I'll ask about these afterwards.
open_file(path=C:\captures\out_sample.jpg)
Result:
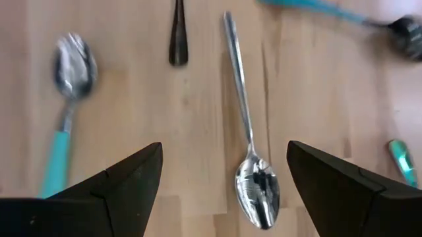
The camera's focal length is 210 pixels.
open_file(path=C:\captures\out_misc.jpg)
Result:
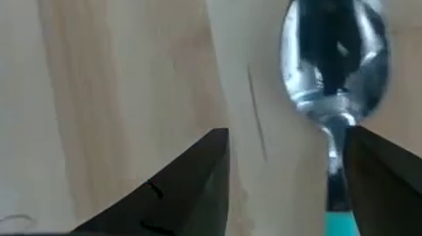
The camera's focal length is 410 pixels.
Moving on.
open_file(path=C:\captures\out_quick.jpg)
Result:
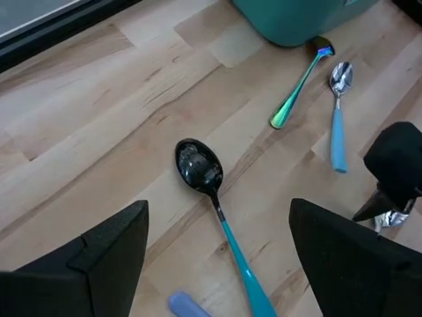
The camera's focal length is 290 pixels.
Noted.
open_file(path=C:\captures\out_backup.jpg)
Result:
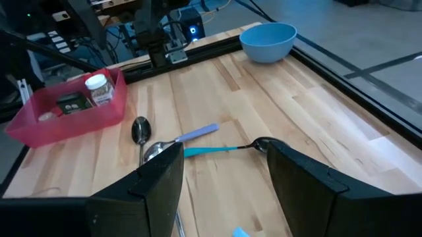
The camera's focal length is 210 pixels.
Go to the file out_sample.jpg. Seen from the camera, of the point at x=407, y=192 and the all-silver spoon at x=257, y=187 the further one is the all-silver spoon at x=257, y=187.
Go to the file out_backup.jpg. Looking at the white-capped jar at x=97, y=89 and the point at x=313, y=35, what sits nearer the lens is the white-capped jar at x=97, y=89.
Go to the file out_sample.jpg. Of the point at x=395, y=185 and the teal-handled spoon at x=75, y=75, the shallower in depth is the point at x=395, y=185.
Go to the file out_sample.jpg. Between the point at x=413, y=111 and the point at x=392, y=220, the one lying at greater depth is the point at x=413, y=111.
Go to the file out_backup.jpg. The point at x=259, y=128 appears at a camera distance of 42.5 cm.
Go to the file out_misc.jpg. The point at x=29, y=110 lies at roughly 19.1 cm from the camera.
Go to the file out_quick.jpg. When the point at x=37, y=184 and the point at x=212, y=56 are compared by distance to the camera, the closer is the point at x=37, y=184.
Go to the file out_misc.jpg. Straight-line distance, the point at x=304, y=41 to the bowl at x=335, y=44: 1.0 cm.
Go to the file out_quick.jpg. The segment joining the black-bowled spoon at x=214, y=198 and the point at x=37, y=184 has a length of 16.1 cm.
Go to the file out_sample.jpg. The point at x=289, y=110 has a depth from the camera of 21.6 cm.
